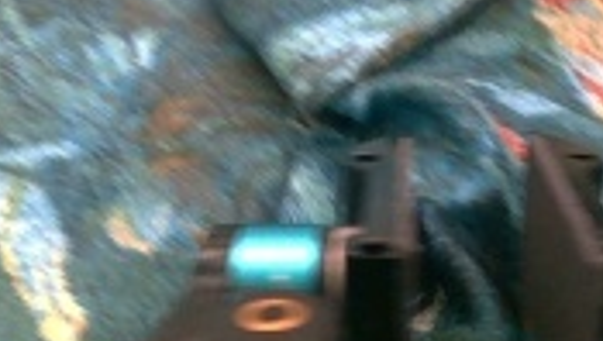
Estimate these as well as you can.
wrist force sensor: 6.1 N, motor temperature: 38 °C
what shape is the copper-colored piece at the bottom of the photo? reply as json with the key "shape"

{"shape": "ring"}

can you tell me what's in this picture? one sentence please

it's a blurry close-up of dark gripper parts in front of a rumpled, patterned fabric.

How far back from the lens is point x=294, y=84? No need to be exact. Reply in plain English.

5 inches.

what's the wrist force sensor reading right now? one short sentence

the wrist force sensor reads 6.1 N.

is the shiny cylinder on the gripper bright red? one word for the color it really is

teal

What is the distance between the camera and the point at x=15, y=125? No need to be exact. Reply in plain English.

The depth is 5 inches.

